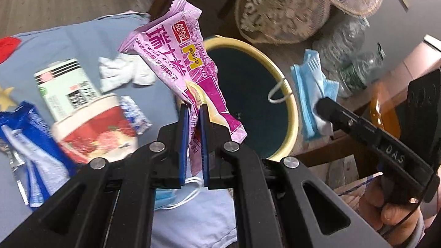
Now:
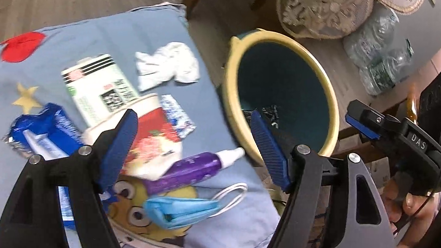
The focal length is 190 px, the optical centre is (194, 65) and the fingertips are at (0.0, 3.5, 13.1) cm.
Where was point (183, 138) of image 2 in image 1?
[140, 134]
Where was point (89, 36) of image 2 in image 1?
[60, 42]
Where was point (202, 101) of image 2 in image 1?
[157, 101]
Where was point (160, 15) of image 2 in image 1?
[124, 23]
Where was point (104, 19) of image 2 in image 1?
[73, 27]
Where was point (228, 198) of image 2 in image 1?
[185, 191]
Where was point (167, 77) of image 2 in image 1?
[126, 80]
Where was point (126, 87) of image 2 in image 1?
[89, 88]
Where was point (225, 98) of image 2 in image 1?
[178, 98]
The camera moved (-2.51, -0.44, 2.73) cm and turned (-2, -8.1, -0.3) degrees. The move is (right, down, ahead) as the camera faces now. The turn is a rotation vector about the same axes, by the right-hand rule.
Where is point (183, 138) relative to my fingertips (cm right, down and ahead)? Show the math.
Same point in image 1: (140, 134)
Lens distortion: too large to triangulate
Estimated depth ≈ 22.3 cm
Right of the camera ≈ -1.3 cm
Down from the camera ≈ 9.1 cm
From the fingertips = (right, down, depth) - fingertips = (-1.3, 9.1, 22.3) - (0.0, 3.5, 13.1) = (-1.3, 5.6, 9.2) cm
Between the fingers? no
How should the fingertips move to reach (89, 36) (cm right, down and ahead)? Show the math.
Same point in image 1: (60, 42)
Lens distortion: too large to triangulate
Estimated depth ≈ 25.4 cm
Right of the camera ≈ -15.9 cm
Down from the camera ≈ -4.4 cm
From the fingertips = (right, down, depth) - fingertips = (-15.9, -4.4, 25.4) - (0.0, 3.5, 13.1) = (-15.9, -7.9, 12.3) cm
Between the fingers? no
